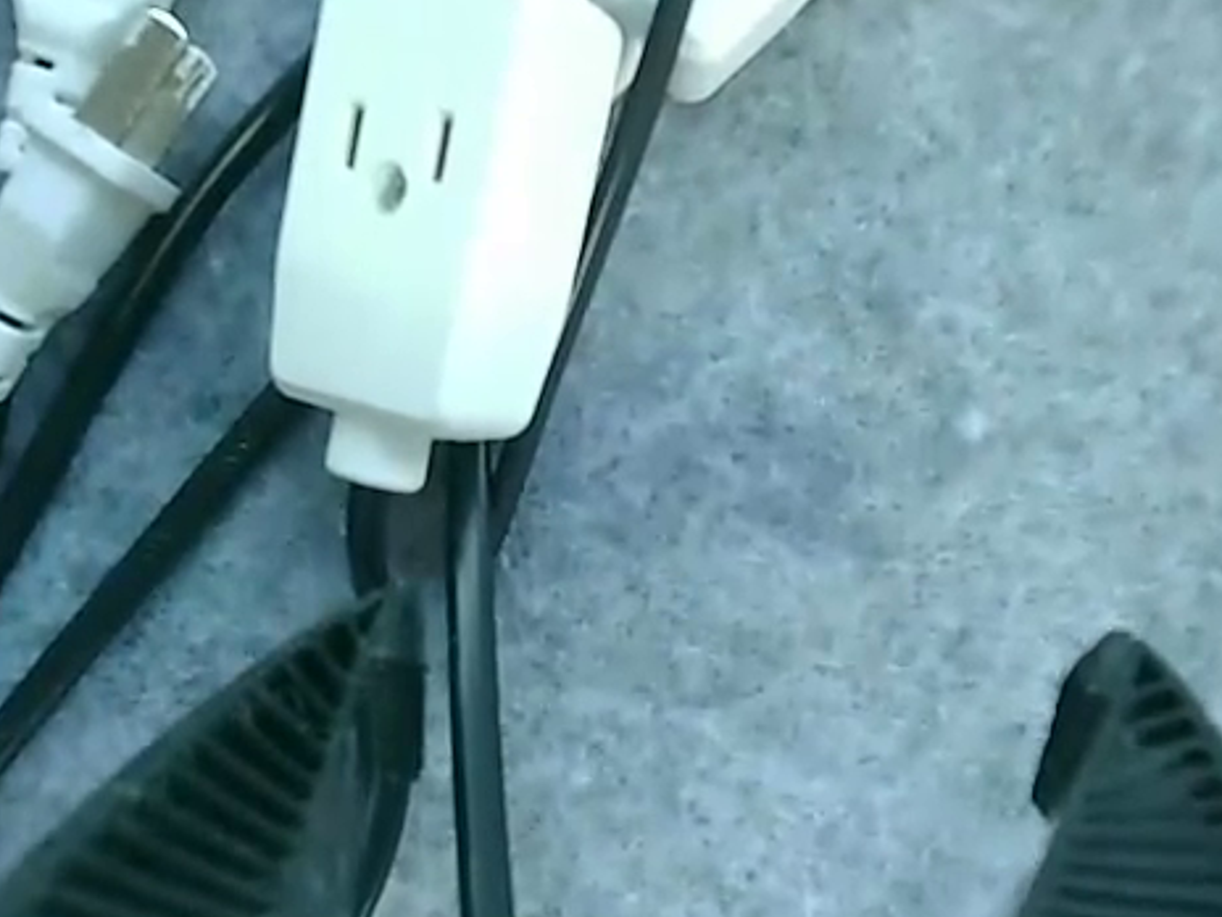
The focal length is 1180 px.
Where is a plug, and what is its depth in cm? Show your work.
Position in the image: (454, 117)
Edges: (288, 193), (578, 249)
Apparent size = sqrt((578 - 288)^2 + (249 - 193)^2) = 295 px
Real size: about 3.2 cm
Depth = focal length * real size / apparent size = 1180 * 3.2 / 295 = 12.8 cm
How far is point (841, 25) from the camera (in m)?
0.15
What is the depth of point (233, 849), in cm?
8.9
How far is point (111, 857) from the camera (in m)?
0.09
